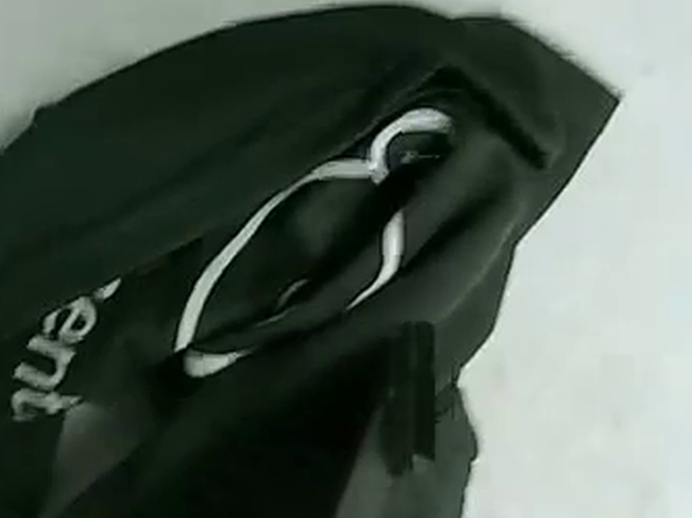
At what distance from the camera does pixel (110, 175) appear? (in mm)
Along the camera's viewing axis, pixel (110, 175) is 282mm out.

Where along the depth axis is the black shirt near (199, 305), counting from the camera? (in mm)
The depth of the black shirt near (199, 305) is 284mm.

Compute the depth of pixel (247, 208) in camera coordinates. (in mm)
Pixel (247, 208) sits 282mm from the camera.

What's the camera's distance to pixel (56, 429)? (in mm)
The depth of pixel (56, 429) is 286mm.

